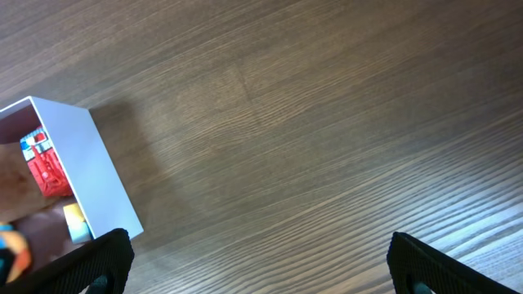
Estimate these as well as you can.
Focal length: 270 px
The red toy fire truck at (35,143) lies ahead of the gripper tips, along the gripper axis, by 20.1 cm.
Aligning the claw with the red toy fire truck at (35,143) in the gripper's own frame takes 25.7 cm to the left and 5.1 cm down.
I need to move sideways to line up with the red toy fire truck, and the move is 25.7 cm to the left.
